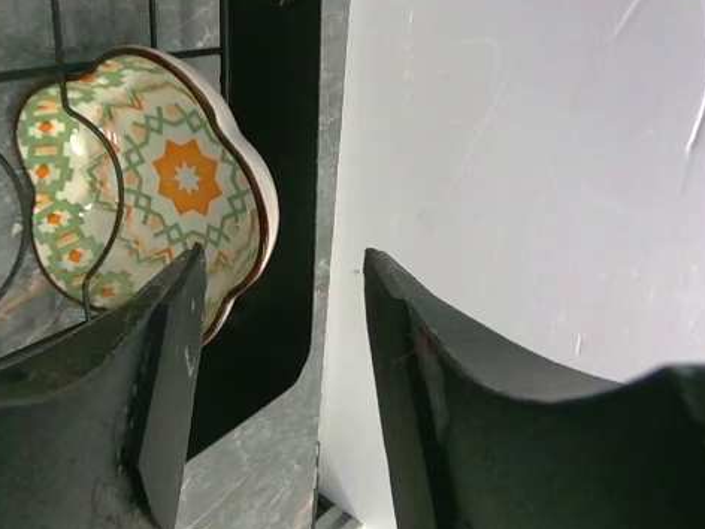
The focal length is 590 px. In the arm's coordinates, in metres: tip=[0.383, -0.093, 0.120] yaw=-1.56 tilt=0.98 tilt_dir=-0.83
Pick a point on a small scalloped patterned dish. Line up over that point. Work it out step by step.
Small scalloped patterned dish: pixel (153, 186)
Going straight down, the gripper lands at: (91, 189)
Gap right in the image ≈ 0.020 m
Gap up in the image ≈ -0.001 m
Image right, in the arm's axes = (cos(yaw), sin(yaw)) = (cos(-1.56), sin(-1.56)) = (0.011, -1.000)
Image up, in the arm's axes = (-sin(yaw), cos(yaw)) = (1.000, 0.011)
Move = gap right × image right + gap up × image up = 0.020 × (0.011, -1.000) + (-0.001) × (1.000, 0.011) = (-0.001, -0.020) m
New position = tip + move = (0.383, -0.093) + (-0.001, -0.020) = (0.382, -0.113) m
Distance to move = √((-0.001)² + (-0.020)²) = 0.02002 m
Lined up already (within 0.02 m)? 0.02002 ≥ 0.02, so no
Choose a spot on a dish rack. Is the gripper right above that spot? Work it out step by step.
Dish rack: pixel (266, 44)
Going straight down, the gripper lands at: (91, 189)
Gap right in the image ≈ 0.055 m
Gap up in the image ≈ 0.049 m
Image right, in the arm's axes = (cos(yaw), sin(yaw)) = (cos(-1.56), sin(-1.56)) = (0.011, -1.000)
Image up, in the arm's axes = (-sin(yaw), cos(yaw)) = (1.000, 0.011)
Move = gap right × image right + gap up × image up = 0.055 × (0.011, -1.000) + 0.049 × (1.000, 0.011) = (0.050, -0.054) m
New position = tip + move = (0.383, -0.093) + (0.050, -0.054) = (0.433, -0.147) m
Distance to move = √(0.050² + (-0.054)²) = 0.074 m
Lined up (within 0.02 m)? 0.074 ≥ 0.02, so no
